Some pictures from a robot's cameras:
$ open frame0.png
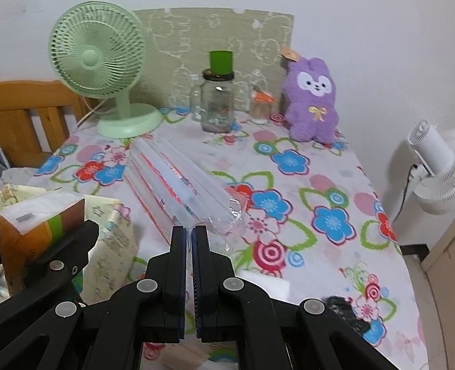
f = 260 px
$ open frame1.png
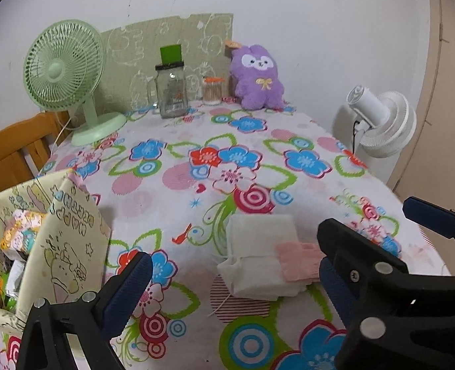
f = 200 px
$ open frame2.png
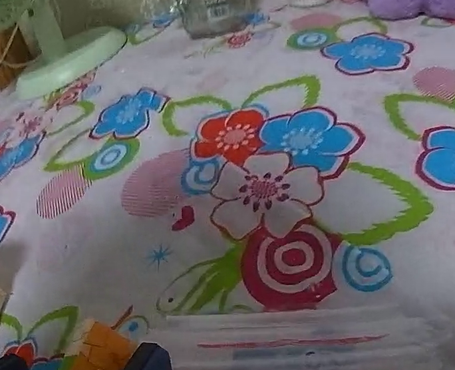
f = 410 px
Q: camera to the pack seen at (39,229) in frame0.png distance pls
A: Approximately 3.5 inches.
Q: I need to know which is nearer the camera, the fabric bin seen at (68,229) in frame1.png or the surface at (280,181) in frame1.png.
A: That's the fabric bin seen at (68,229) in frame1.png.
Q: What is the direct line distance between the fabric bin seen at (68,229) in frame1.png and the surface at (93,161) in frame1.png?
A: Best guess: 10.8 inches.
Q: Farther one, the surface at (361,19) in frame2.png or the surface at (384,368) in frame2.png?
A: Probably the surface at (361,19) in frame2.png.
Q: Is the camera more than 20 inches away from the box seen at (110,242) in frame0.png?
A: no
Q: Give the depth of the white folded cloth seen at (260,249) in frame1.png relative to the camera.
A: I'd estimate 6.8 inches.
